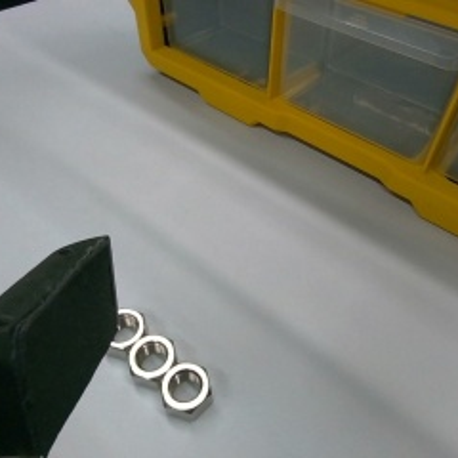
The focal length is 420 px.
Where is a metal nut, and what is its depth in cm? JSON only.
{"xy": [128, 317], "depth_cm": 20.2}
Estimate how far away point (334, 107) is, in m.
0.275
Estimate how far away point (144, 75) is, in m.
0.366
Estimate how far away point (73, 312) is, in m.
0.077
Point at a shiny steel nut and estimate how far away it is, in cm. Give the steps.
Location: (187, 373)
Edges: (186, 363), (186, 418)
Size in the image = 418 − 363 = 55 px
Actual size ≈ 2.3 cm
Depth = focal length × actual size ÷ size in the image = 420 × 2.3 ÷ 55 = 17.6 cm
